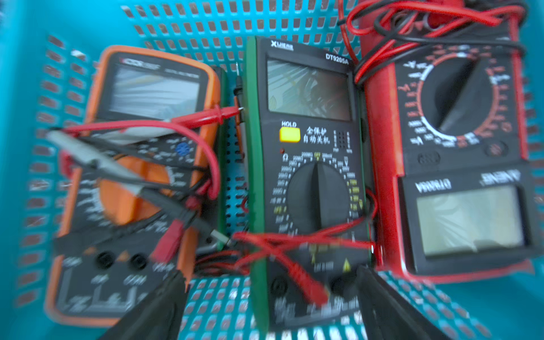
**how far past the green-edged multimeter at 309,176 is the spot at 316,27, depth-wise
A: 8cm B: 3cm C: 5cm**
C

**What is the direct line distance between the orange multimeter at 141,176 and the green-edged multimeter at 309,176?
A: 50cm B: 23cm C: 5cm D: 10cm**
D

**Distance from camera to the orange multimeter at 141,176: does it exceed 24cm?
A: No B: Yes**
A

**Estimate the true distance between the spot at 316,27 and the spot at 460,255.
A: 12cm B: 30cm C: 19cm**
C

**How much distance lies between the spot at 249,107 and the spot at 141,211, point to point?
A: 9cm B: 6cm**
A

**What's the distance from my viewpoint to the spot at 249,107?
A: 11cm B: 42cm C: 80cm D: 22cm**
A

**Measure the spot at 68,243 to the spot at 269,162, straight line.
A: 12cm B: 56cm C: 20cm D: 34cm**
A

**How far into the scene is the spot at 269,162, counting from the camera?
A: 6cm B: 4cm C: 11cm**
C

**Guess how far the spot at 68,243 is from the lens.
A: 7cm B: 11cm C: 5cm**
B

